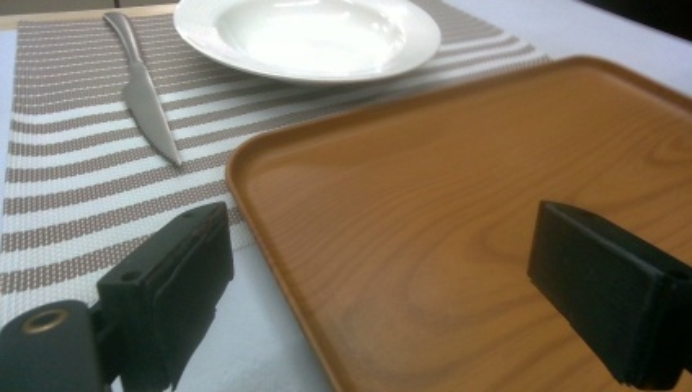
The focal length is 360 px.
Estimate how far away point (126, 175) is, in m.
0.19
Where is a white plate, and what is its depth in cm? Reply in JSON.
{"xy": [315, 41], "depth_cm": 31.8}
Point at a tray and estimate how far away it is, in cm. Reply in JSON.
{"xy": [387, 193], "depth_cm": 20.1}
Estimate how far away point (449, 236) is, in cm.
18.5
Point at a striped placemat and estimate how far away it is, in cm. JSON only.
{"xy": [95, 191], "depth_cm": 18.3}
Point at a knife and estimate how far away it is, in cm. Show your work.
Pixel: (141, 95)
Edge pixels: (123, 96), (152, 86)
Size in pixels = sqrt((152 - 123)**2 + (96 - 86)**2) = 31 px
True size ~ 2.0 cm
Depth = focal length * true size / size in pixels = 360 * 2.0 / 31 = 23.2 cm
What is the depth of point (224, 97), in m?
0.26
